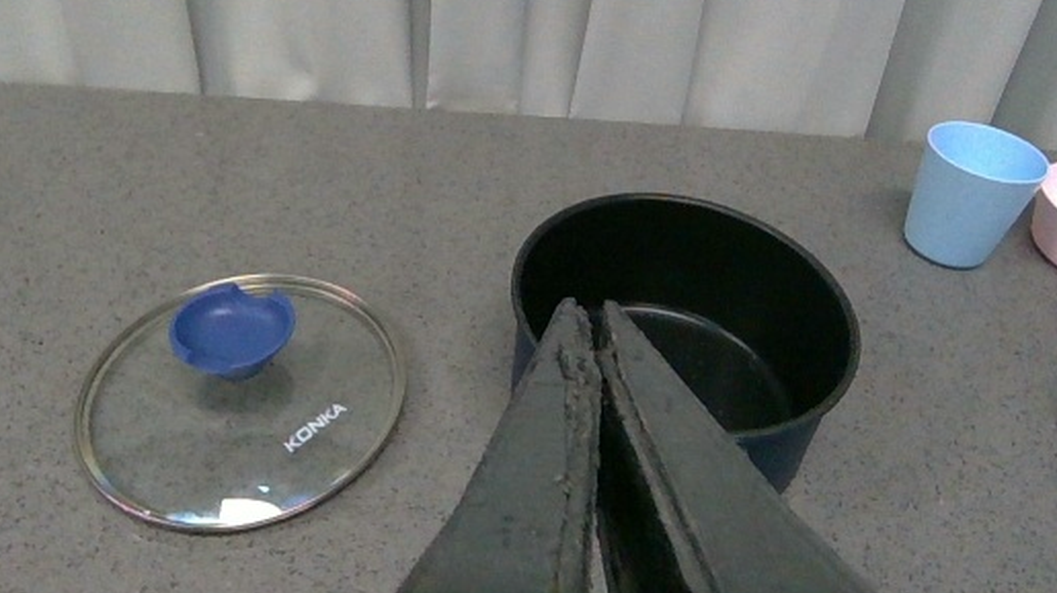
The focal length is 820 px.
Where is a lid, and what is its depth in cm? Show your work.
Position in the image: (200, 444)
Edges: (91, 477), (385, 330)
Size in pixels = √((385 - 91)² + (477 - 330)²) = 329 px
Real size ≈ 16.8 cm
Depth = focal length · real size / size in pixels = 820 · 16.8 / 329 = 41.9 cm
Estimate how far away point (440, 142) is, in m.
0.673
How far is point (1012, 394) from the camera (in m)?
0.482
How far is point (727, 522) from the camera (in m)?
0.065
